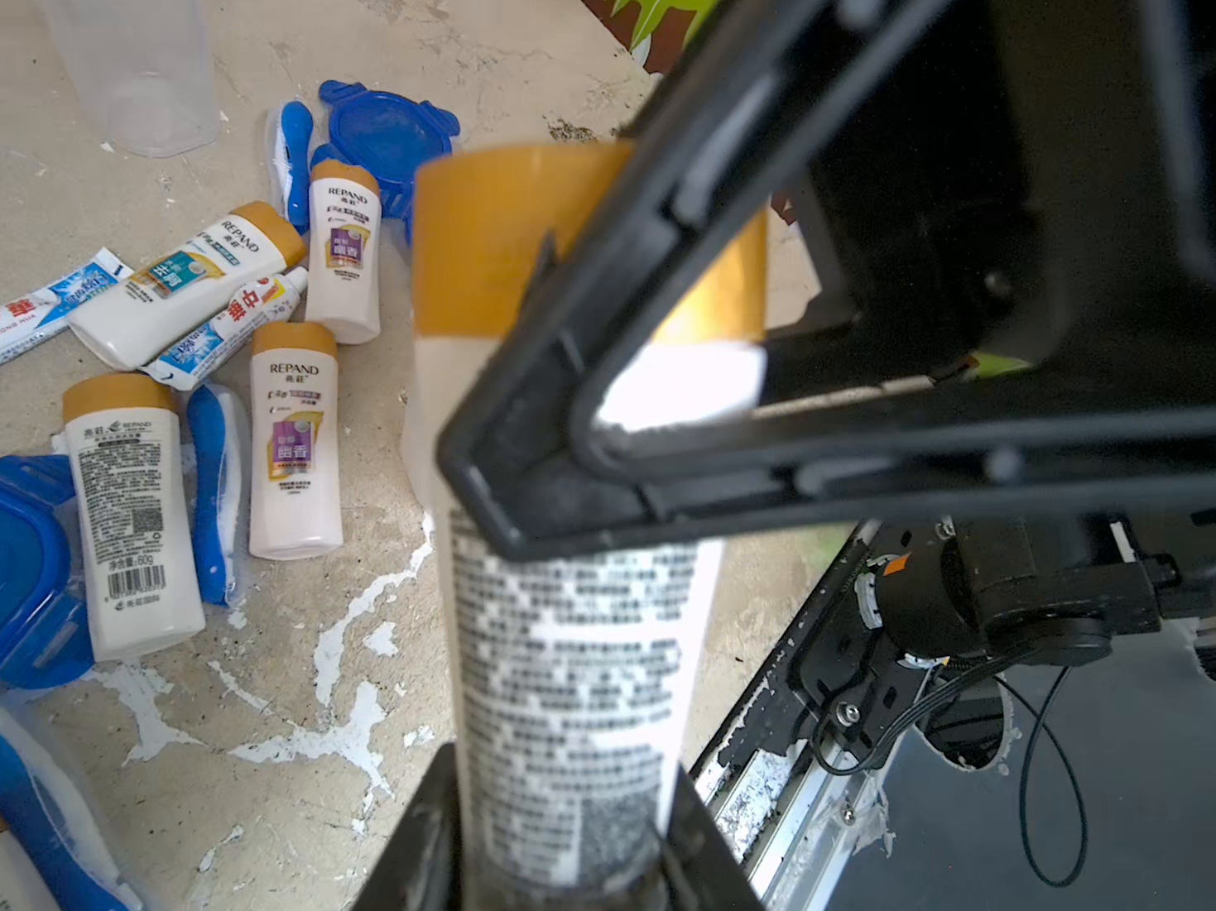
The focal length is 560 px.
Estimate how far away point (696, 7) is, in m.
0.578
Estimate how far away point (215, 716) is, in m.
0.239
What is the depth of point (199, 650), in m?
0.246
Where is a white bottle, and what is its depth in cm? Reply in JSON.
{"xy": [122, 425], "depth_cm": 24.9}
